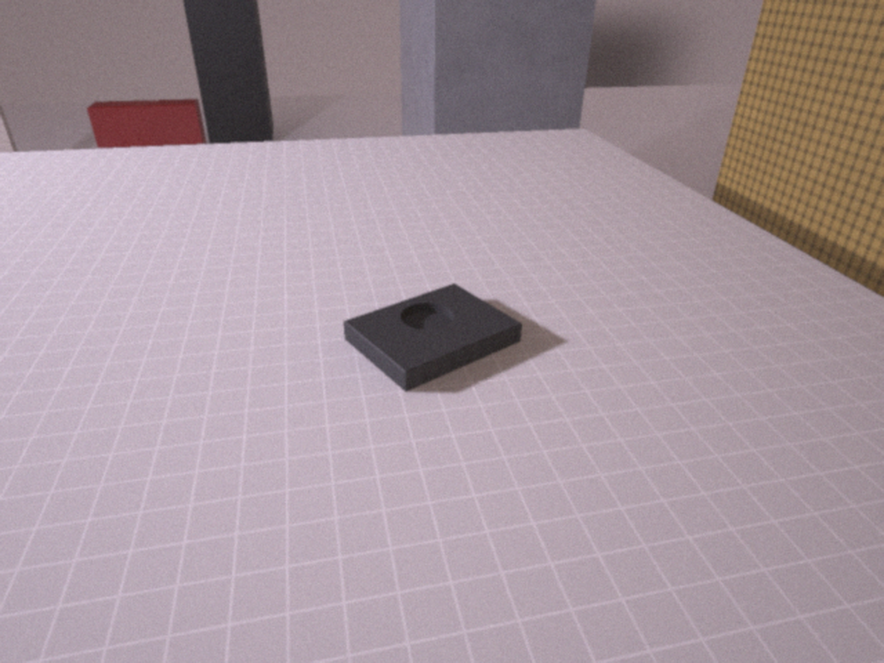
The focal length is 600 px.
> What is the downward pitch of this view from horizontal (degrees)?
32 degrees
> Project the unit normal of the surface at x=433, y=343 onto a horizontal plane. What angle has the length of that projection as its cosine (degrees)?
90 degrees
